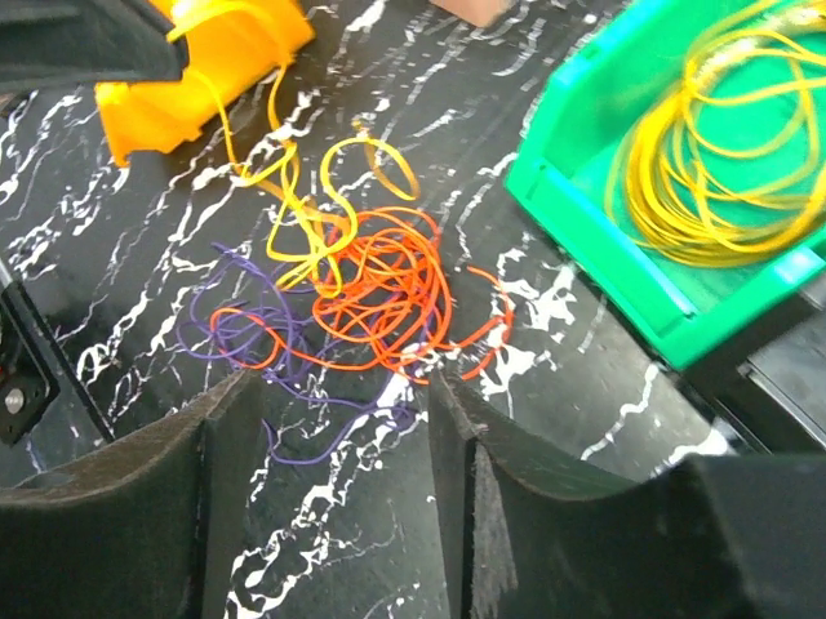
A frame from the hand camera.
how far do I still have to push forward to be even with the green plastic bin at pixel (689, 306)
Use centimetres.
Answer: about 6.4 centimetres
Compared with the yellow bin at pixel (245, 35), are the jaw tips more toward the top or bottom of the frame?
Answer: bottom
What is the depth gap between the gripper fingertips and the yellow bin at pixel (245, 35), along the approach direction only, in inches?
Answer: about 11.3 inches
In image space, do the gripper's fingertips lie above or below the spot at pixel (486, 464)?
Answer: above
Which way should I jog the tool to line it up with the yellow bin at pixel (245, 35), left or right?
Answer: left
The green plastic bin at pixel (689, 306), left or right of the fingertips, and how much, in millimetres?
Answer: right 139 millimetres
